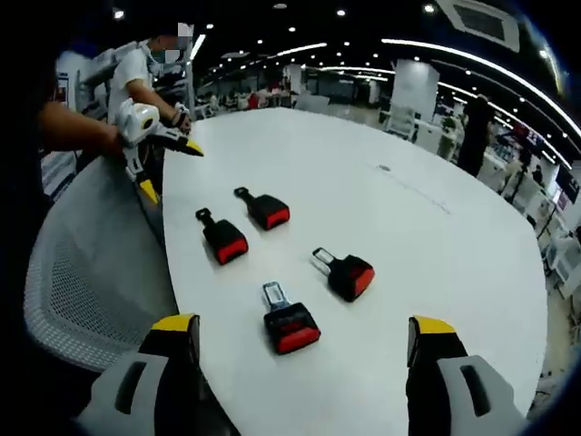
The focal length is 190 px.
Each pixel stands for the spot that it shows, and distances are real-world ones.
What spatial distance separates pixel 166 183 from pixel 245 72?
512.4 cm

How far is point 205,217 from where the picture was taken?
318 mm

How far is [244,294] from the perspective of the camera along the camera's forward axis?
0.755 feet

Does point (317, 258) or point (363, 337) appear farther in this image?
point (317, 258)

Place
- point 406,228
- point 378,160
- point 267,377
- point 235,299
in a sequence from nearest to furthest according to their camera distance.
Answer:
point 267,377 → point 235,299 → point 406,228 → point 378,160

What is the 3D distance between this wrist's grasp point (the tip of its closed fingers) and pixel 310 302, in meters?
0.113

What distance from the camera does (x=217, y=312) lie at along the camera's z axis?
208 mm

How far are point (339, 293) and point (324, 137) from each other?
68.3 cm

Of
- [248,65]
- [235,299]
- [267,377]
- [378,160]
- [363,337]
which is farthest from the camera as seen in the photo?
[248,65]

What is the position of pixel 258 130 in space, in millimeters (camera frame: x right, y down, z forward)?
(-166, -416, 761)

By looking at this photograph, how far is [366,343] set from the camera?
19.1 centimetres

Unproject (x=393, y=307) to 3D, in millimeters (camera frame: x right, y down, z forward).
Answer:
(135, 114, 228)

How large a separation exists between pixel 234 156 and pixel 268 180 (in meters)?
0.181

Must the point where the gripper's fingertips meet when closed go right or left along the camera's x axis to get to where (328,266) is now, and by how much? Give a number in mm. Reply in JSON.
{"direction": "right", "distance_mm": 42}

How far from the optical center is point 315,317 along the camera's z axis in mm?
216

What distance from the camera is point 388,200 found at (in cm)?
42.3

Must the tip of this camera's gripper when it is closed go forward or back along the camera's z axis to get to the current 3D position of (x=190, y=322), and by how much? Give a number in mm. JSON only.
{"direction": "back", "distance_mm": 39}

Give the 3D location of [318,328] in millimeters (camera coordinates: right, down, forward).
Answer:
(24, 111, 187)

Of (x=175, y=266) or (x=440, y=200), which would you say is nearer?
(x=175, y=266)

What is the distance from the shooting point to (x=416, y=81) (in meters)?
2.803

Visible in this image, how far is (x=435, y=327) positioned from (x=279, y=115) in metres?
1.229

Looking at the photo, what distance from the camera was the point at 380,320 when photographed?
0.214 metres

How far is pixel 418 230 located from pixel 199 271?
16.36 inches

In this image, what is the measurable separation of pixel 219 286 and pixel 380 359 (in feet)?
0.744

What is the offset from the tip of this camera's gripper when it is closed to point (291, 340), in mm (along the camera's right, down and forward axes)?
(-8, 54, 46)

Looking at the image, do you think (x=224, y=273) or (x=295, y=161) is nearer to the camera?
(x=224, y=273)

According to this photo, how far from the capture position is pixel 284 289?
24.2 centimetres
